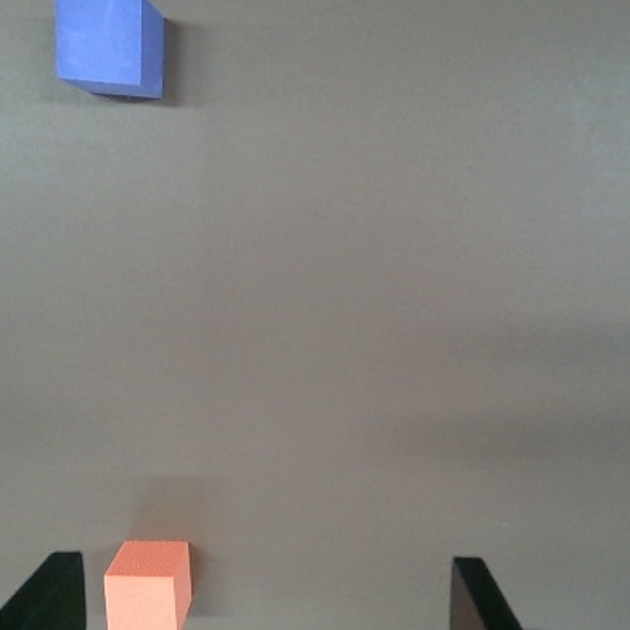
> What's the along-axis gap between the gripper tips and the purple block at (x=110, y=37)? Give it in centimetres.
29.4 centimetres
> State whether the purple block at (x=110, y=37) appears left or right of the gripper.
left
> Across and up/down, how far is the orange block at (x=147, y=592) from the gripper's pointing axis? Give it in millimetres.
left by 129 millimetres and down by 195 millimetres
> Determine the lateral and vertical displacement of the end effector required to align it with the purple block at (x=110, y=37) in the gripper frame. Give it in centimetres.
left by 12.8 centimetres and up by 23.8 centimetres
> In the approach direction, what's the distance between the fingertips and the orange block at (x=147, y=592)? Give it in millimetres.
346 millimetres
